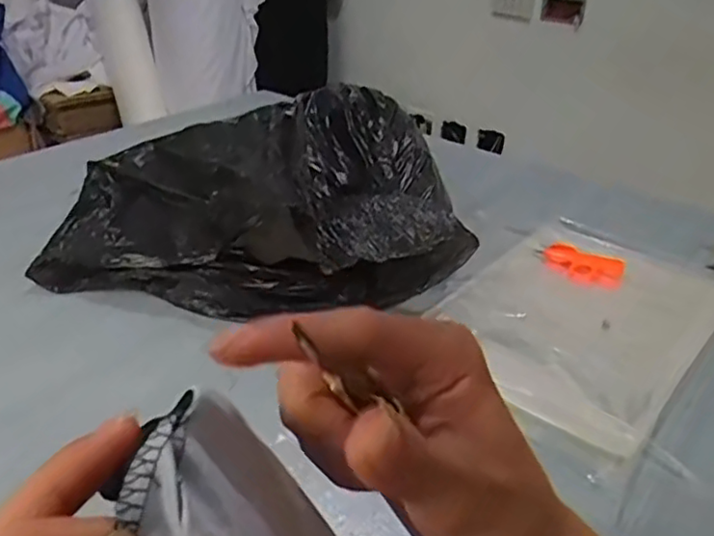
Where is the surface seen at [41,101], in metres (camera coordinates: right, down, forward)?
(-1.055, -0.557, 2.153)

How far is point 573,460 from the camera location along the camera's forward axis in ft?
1.89

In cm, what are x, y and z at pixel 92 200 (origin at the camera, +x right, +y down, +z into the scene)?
(-36.0, -9.3, 87.7)

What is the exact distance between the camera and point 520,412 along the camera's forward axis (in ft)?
2.02

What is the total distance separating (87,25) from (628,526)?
8.238 ft

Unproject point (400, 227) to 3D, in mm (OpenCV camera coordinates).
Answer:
(48, -45, 717)

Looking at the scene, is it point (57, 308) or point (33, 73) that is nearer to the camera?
point (57, 308)

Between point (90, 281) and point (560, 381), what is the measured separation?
0.56 metres

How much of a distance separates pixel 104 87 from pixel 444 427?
2349mm

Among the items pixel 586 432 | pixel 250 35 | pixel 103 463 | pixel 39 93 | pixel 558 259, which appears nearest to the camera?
pixel 103 463

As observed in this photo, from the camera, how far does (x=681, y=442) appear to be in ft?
1.90

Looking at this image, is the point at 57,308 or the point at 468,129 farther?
the point at 468,129

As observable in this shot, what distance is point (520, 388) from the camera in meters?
0.62

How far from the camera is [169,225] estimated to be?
0.83 meters

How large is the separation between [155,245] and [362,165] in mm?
292

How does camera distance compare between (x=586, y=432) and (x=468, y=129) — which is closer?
(x=586, y=432)

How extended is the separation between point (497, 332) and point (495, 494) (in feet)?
1.93

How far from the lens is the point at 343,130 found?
930 millimetres

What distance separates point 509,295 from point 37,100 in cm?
194.6

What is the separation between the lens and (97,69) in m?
2.26

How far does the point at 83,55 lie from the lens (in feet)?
7.46

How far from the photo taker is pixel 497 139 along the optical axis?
234.2 centimetres

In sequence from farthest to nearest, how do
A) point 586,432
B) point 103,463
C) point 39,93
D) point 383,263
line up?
point 39,93 > point 383,263 > point 586,432 > point 103,463
